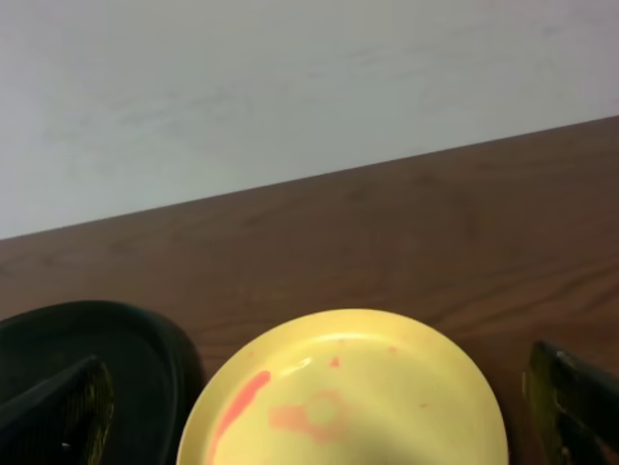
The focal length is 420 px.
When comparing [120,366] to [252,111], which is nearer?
[120,366]

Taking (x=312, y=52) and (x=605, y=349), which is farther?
(x=312, y=52)

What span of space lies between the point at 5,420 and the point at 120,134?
0.590 meters

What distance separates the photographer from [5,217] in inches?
26.12

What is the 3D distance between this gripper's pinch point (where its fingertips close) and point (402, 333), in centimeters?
21.4

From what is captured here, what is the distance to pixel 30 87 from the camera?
1.826 feet

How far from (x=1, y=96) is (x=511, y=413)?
693mm

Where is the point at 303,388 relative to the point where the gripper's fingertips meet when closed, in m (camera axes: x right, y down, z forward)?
(-0.003, 0.073, 0.194)

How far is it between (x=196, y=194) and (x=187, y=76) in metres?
0.171

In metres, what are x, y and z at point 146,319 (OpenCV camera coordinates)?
(-0.150, 0.080, 0.383)

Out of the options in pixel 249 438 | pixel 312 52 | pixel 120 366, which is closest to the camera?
pixel 249 438

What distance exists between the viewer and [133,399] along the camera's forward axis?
32.0cm

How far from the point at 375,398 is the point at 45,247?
559 mm

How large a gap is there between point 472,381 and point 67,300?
438 mm

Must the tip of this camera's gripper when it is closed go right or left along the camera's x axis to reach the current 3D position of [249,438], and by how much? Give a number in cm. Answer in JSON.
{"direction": "left", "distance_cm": 3.7}

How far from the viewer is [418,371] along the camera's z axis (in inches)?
10.93

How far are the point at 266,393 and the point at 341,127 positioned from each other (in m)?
0.391

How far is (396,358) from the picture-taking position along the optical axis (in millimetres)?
290

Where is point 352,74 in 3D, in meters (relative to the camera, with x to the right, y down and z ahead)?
(0.056, -0.205, 0.542)

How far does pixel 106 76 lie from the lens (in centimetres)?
54.8

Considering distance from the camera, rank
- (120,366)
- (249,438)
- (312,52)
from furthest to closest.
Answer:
(312,52) → (120,366) → (249,438)

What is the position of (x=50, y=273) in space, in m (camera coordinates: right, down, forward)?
(-0.338, 0.053, 0.541)

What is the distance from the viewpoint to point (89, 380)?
8.7 cm

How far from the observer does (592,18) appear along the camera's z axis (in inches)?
19.89

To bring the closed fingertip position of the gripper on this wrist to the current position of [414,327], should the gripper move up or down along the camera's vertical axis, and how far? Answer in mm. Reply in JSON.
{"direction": "down", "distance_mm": 31}

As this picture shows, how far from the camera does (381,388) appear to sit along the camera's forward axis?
0.902 feet

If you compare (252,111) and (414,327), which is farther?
(252,111)
